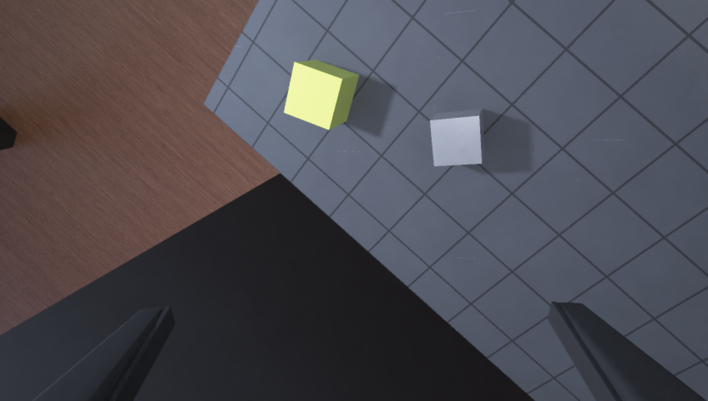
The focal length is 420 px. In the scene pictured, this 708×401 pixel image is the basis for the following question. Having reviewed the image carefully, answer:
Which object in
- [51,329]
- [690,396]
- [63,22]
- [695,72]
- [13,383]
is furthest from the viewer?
[63,22]

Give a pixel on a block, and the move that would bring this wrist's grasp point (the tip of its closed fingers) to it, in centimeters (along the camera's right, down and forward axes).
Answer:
(457,138), offset (8.7, -8.3, 24.7)

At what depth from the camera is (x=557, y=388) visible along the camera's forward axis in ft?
1.50

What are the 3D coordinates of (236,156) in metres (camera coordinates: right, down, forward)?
(-0.379, -0.142, 1.371)

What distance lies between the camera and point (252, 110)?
0.46 meters

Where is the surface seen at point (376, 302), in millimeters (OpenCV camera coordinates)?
(54, 240, 998)

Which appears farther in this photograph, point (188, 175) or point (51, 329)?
point (188, 175)

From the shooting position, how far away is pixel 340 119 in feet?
1.34

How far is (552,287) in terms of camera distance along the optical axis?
0.42 m

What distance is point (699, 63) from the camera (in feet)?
1.06

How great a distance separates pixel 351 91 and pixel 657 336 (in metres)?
0.37

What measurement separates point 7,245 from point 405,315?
1.95 m

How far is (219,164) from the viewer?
1405 mm

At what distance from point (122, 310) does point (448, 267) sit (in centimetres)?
48.2

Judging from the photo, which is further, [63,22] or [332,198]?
[63,22]

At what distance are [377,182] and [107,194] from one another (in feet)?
5.01

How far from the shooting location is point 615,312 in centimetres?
40.8

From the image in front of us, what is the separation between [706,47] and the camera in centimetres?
31.8
